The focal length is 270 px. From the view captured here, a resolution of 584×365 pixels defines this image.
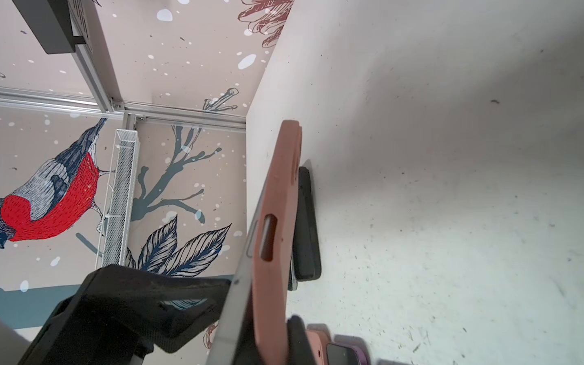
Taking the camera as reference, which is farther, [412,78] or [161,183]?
[161,183]

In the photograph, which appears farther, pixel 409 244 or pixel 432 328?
pixel 409 244

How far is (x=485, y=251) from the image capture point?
172 millimetres

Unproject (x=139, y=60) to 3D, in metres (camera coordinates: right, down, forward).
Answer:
(-0.380, -0.283, 0.650)

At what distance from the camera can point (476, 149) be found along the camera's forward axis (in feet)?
0.582

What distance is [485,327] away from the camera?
0.170m

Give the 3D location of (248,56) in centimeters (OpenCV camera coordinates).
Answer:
(-10.9, -28.9, 65.7)

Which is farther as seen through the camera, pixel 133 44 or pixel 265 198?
pixel 133 44

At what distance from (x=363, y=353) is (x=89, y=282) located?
23.8 cm

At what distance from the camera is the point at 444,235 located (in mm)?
197

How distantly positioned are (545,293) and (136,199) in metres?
0.858

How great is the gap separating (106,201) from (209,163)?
1.000ft

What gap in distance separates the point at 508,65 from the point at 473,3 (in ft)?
0.167

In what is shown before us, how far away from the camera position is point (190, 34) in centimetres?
58.8

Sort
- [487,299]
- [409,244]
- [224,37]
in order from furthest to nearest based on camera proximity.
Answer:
[224,37] > [409,244] > [487,299]

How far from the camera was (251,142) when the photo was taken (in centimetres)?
80.7

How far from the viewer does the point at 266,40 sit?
61.1 centimetres

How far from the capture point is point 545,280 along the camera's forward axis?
0.475ft

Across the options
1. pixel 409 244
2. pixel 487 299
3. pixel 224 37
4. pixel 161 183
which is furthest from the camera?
pixel 161 183

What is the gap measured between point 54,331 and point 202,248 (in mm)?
705

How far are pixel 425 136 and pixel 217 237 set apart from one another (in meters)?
0.725

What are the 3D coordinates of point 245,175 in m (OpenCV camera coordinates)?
(-0.158, -0.023, 0.909)

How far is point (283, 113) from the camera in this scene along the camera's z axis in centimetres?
53.3
